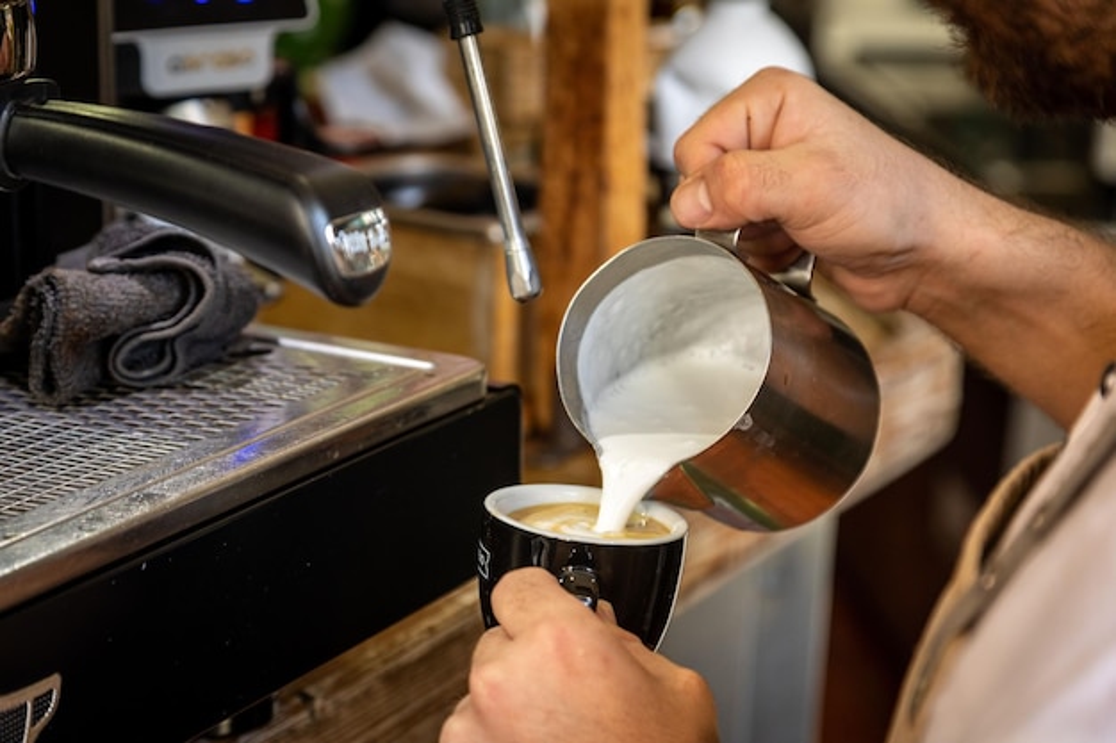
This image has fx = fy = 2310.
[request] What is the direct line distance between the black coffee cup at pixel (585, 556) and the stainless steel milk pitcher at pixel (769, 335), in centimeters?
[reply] My estimate is 15.3cm.
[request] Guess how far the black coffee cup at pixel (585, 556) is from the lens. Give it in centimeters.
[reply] It's 91.1cm away.
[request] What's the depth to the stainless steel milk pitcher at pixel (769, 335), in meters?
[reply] The camera is 1.005m from the stainless steel milk pitcher at pixel (769, 335).
